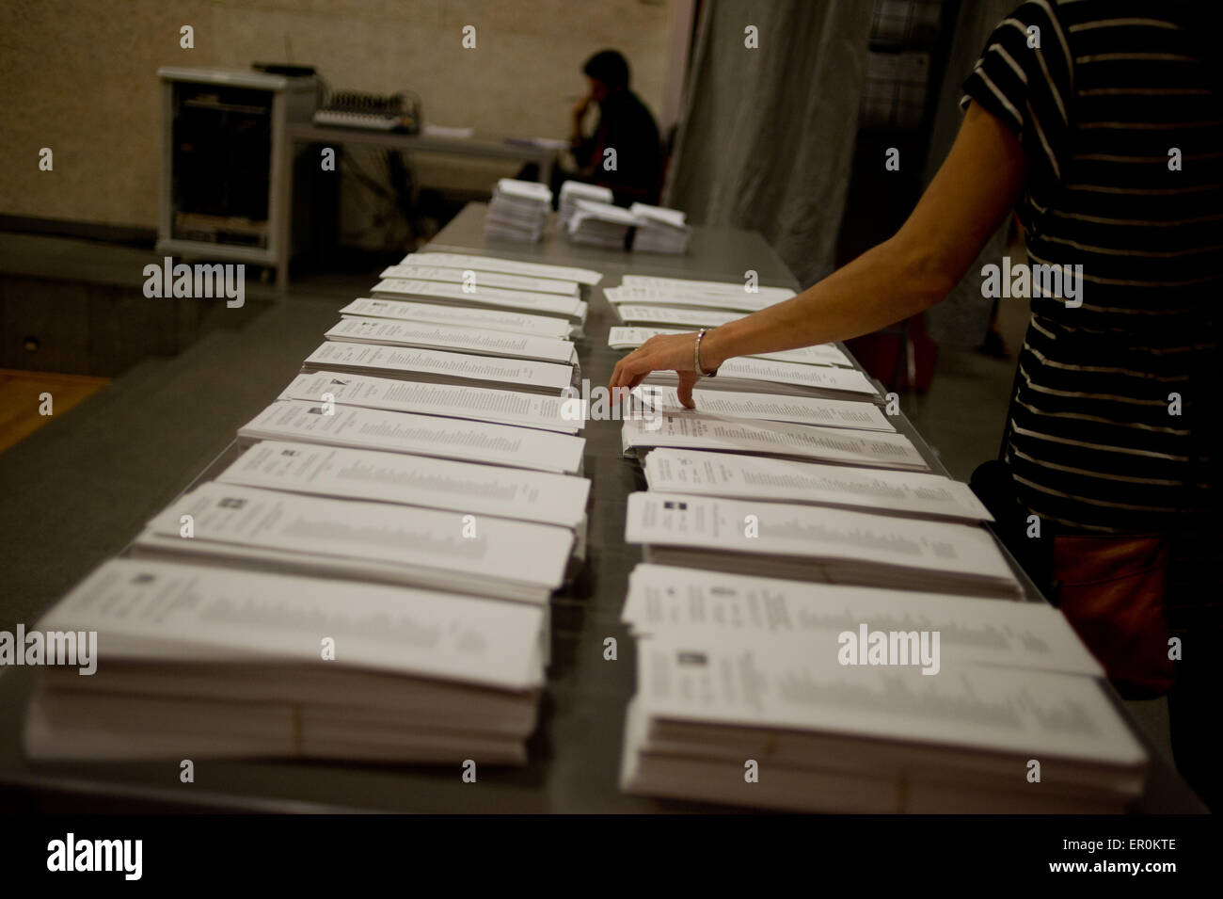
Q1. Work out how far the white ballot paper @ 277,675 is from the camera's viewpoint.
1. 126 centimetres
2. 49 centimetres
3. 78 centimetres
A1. 3

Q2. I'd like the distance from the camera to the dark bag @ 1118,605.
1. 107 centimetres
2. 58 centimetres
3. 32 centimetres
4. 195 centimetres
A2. 1

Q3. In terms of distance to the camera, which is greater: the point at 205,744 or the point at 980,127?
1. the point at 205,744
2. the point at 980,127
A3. 2

